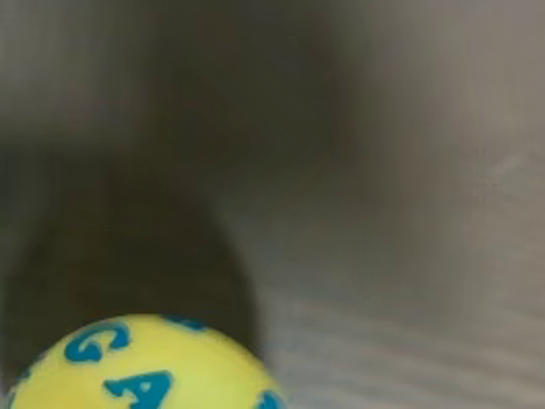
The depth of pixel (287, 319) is 182 mm.
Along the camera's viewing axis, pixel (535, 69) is 208 mm out.
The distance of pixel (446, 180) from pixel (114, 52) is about 99 mm.
